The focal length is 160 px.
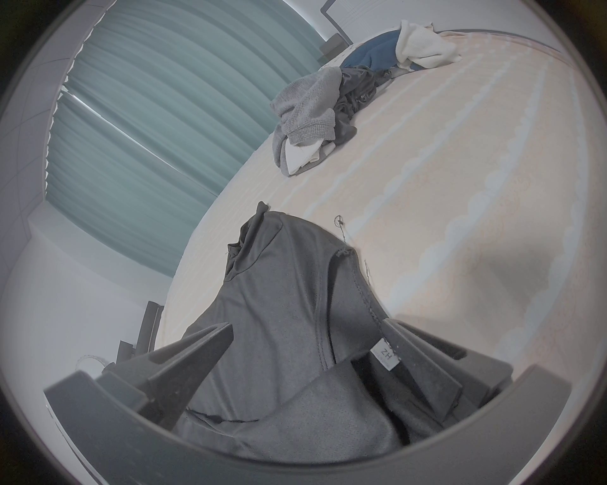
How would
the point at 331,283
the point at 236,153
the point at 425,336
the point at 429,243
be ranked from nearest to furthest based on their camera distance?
the point at 425,336
the point at 429,243
the point at 331,283
the point at 236,153

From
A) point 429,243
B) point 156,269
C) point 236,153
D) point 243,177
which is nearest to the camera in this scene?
point 429,243

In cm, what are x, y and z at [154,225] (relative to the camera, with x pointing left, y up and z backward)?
(171.9, 20.2, -146.9)

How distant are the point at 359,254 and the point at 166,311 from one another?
1084mm

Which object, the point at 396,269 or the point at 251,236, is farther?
the point at 251,236

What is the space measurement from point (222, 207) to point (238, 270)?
65.1 centimetres

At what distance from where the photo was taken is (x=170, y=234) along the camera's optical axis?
1614 mm

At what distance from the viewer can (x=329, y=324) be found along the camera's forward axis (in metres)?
0.13

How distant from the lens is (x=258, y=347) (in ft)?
0.54

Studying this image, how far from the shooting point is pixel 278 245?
0.23m

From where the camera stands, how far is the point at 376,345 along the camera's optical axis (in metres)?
0.10

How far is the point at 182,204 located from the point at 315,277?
185.9 centimetres

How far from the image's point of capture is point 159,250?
1.70 meters

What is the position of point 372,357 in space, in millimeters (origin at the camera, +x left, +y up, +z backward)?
(-47, -78, -92)

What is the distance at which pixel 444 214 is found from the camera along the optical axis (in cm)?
10.3

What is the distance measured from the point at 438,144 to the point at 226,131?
1530 mm

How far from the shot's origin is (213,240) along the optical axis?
0.57 meters

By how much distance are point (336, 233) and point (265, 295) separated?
0.381 feet

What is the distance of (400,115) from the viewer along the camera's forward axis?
18.7 cm

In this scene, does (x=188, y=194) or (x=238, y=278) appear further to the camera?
(x=188, y=194)

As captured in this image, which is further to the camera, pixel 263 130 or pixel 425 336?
pixel 263 130

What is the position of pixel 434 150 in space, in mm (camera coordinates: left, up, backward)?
(-137, 96, -128)

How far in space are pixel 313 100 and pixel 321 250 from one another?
0.24 m
